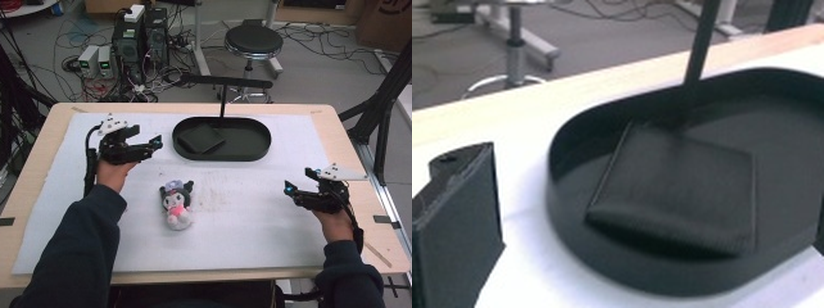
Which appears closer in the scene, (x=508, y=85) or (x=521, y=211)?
(x=521, y=211)

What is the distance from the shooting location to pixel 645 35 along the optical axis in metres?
2.202

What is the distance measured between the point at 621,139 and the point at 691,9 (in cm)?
237.4

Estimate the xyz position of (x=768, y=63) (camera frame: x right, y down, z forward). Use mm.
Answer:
(162, -97, 505)

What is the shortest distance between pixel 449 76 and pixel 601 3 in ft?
3.600

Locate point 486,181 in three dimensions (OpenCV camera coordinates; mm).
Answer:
(-26, 6, 92)

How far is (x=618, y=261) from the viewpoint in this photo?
23.6cm

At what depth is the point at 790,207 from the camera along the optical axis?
0.319 m

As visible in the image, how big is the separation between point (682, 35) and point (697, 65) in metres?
1.998

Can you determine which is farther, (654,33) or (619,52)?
(654,33)

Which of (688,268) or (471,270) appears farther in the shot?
(688,268)

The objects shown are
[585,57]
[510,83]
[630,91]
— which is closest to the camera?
[630,91]

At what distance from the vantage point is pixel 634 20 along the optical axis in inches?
92.39

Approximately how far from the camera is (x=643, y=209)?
10.73 inches

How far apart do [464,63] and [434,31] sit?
0.306 metres

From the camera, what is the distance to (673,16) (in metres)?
2.455

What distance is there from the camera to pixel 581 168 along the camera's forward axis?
1.054ft

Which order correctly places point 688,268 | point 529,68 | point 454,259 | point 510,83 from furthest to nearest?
point 529,68 > point 510,83 > point 688,268 > point 454,259

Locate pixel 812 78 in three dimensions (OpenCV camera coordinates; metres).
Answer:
(0.174, -0.067, 0.420)

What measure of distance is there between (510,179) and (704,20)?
171 millimetres

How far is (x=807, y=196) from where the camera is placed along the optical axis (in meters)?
0.331

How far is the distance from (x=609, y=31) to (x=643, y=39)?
0.167m

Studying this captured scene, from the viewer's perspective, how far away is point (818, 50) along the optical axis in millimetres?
559
